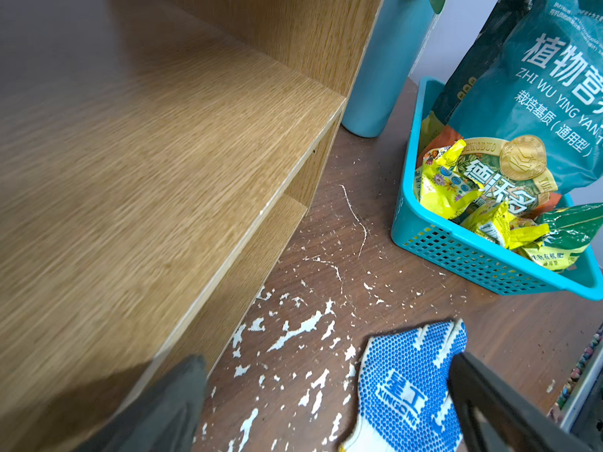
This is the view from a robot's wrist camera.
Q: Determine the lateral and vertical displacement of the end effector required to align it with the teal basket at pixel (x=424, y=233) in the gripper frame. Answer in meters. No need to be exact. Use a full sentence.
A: To line the gripper up with the teal basket at pixel (x=424, y=233) in its own frame, it should move 0.13 m to the right and 0.07 m down.
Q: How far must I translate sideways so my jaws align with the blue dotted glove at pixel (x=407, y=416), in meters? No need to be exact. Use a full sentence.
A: The arm's lateral step to align the jaws with the blue dotted glove at pixel (x=407, y=416) is 0.08 m to the right.
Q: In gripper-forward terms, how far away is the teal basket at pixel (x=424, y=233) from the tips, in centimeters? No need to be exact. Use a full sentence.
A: Moving straight along its axis, the tool tip reaches the level of the teal basket at pixel (x=424, y=233) after 22 cm.
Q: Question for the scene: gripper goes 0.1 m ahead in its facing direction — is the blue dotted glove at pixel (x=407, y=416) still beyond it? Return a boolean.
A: false
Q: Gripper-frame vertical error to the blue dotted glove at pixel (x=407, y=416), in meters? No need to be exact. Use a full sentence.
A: The TCP, moving up or down in the gripper's own frame to center on the blue dotted glove at pixel (x=407, y=416), needs to go 0.19 m down.
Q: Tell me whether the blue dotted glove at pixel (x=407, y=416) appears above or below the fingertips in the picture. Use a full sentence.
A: In the picture, the blue dotted glove at pixel (x=407, y=416) is below the fingertips.
